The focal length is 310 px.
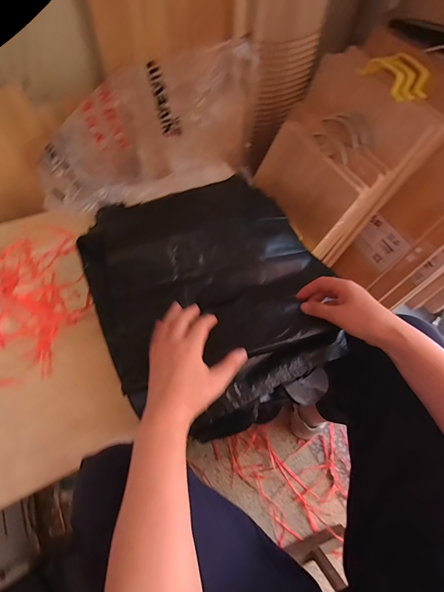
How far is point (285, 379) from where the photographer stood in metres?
0.413

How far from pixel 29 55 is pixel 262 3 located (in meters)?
0.439

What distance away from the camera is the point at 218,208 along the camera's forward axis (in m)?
0.566

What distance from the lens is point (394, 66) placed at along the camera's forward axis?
0.586 metres

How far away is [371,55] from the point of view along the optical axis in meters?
0.638

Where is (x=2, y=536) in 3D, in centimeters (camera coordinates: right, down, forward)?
(-40.8, 44.8, 54.0)

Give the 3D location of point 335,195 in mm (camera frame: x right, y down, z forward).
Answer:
(216, -191, 609)

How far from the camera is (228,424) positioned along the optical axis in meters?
0.418

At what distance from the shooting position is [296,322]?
1.508 feet

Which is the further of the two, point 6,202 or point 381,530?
point 6,202

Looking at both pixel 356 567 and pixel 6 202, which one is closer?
pixel 356 567

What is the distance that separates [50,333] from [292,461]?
64.4 centimetres

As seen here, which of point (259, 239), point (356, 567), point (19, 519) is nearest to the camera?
point (356, 567)

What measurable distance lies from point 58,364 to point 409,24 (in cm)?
85.5

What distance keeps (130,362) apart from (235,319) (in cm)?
16.6

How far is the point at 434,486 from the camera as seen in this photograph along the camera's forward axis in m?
0.392

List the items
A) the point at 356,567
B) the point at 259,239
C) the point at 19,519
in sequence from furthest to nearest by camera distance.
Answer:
the point at 19,519 → the point at 259,239 → the point at 356,567

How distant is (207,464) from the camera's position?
29.48 inches

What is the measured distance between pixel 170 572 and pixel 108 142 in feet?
2.180

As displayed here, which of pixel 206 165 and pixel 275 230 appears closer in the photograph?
pixel 275 230

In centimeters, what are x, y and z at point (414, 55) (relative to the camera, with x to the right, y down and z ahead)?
(34.4, -43.0, 59.0)

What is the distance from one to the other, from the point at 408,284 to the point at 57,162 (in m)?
0.794

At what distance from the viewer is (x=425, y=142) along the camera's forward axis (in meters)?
0.570
